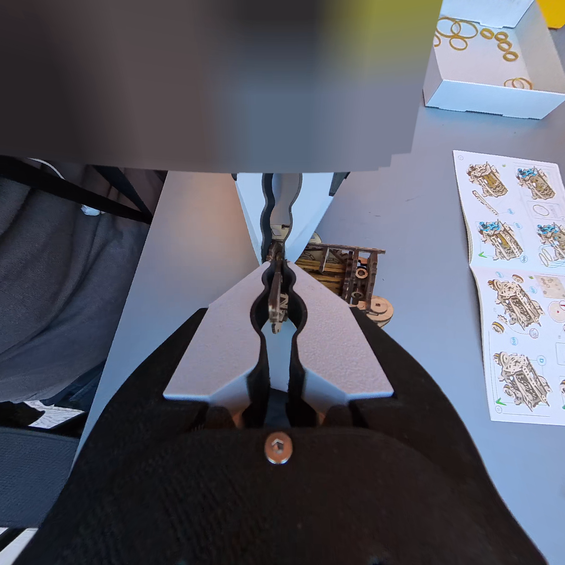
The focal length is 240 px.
Input: please estimate depth for point x=499, y=131
In millimetres, please. Digits only.
Output: 316
Input: please estimate depth for point x=405, y=452
In millimetres, please. Digits only.
Output: 49
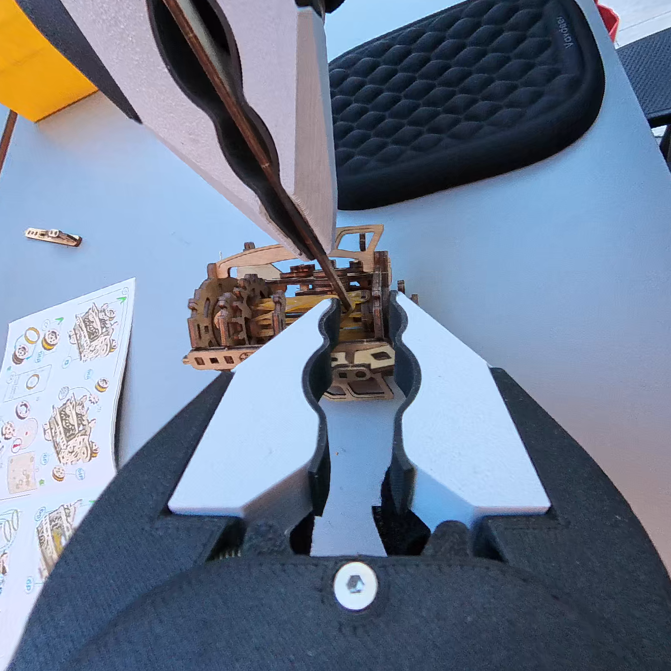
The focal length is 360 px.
Input: please estimate depth for point x=610, y=18
In millimetres, please. Digits only.
Output: 765
Input: please estimate depth for point x=33, y=506
In millimetres, please. Digits only.
Output: 274
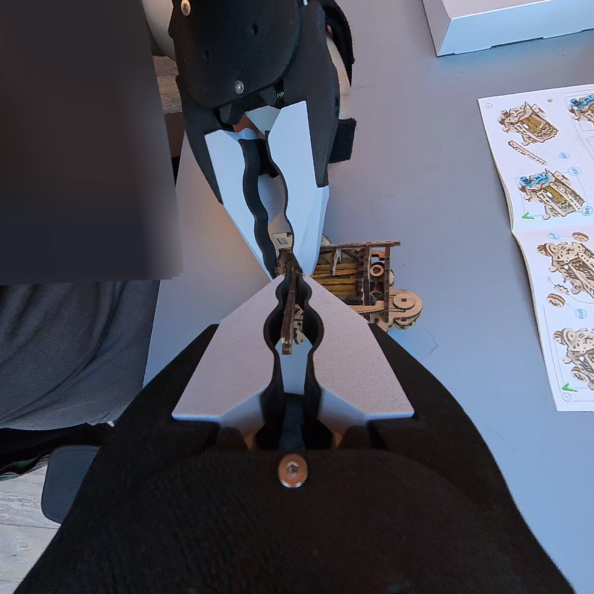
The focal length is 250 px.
Input: please estimate depth for point x=572, y=416
In millimetres, please. Digits only.
Output: 192
Input: please estimate depth for point x=250, y=183
In millimetres, please. Digits only.
Output: 160
